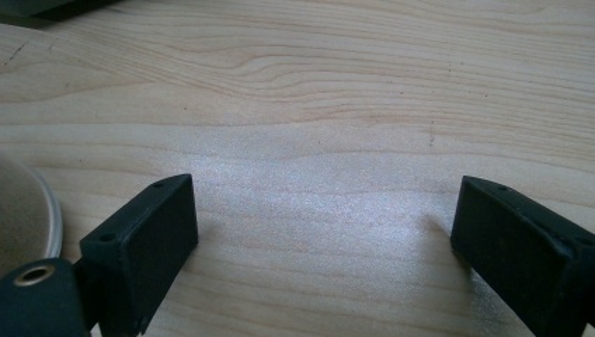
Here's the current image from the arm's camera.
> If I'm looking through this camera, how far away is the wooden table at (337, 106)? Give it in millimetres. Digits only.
162
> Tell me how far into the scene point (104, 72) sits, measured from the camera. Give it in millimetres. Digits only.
180
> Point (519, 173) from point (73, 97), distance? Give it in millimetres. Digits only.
237
